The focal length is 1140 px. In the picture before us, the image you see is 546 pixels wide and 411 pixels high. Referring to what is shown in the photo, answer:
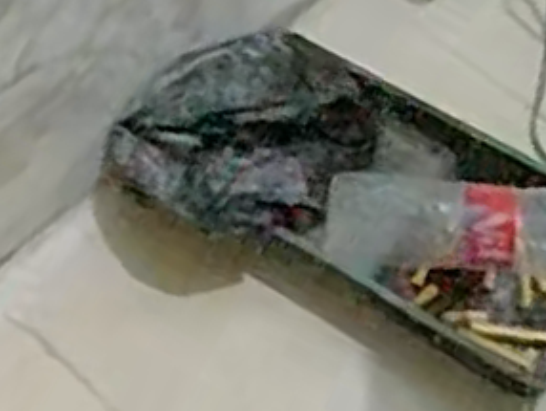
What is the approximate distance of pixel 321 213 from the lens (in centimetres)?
80.3

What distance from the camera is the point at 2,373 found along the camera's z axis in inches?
32.86

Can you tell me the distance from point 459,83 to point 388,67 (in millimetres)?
61

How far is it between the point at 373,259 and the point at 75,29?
0.255 m

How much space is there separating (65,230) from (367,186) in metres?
0.244

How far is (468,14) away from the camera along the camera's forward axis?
38.67 inches

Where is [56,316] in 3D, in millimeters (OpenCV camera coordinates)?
(-159, 80, 853)

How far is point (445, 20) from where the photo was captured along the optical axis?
0.973 meters

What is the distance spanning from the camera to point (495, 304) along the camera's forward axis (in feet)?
2.703

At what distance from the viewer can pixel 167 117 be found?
0.822 m

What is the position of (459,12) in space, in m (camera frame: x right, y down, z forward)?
(0.162, -0.168, 0.981)

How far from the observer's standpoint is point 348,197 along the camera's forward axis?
800 mm

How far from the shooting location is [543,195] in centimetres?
79.9

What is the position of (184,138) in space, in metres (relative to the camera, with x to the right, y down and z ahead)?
(-0.063, -0.047, 0.808)

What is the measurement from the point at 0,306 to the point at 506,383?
37.0 centimetres

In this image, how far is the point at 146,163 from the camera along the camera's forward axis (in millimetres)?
810
